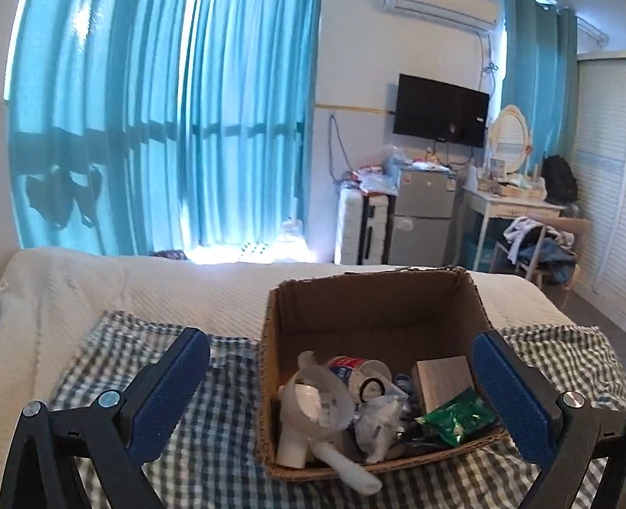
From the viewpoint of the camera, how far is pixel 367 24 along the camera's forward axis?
1706mm

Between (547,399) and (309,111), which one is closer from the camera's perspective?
(547,399)

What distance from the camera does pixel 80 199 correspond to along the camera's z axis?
917mm

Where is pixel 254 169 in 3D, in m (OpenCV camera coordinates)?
(-0.417, -0.589, 2.158)

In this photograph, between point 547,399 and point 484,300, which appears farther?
point 484,300

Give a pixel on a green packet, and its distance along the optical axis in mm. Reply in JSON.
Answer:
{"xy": [455, 417], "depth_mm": 292}

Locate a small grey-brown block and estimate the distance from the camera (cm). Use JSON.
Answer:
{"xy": [443, 379], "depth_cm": 34.7}

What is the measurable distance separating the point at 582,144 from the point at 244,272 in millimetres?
2742

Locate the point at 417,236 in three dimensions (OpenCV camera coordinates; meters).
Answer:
(0.640, -0.106, 1.893)

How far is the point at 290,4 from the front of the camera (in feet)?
5.567

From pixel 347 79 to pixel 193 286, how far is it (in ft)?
5.916

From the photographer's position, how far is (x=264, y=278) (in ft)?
2.154

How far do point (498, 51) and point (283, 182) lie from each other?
1.914 metres

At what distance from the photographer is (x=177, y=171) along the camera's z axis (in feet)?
6.467

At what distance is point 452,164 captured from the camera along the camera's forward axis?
2.059 metres

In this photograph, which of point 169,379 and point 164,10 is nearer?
point 169,379

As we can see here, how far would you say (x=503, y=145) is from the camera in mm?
1920

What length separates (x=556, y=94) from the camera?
176.8 cm

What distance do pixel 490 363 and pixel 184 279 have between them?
0.622 meters

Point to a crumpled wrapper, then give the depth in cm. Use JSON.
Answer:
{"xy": [378, 419], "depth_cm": 28.3}

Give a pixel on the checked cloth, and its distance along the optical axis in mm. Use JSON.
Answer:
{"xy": [218, 471], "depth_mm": 307}
